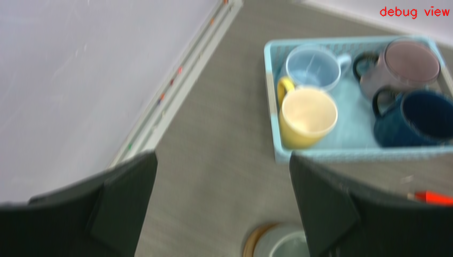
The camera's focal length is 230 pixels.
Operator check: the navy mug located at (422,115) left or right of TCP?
right
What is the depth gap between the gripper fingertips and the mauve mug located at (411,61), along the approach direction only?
247 millimetres
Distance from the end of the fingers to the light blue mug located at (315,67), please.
343 millimetres
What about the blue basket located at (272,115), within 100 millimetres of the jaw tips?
no
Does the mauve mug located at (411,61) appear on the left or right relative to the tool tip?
right
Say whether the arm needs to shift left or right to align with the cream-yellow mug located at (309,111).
right
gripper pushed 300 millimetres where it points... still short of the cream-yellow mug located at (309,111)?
no
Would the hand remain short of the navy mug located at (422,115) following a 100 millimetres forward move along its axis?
yes
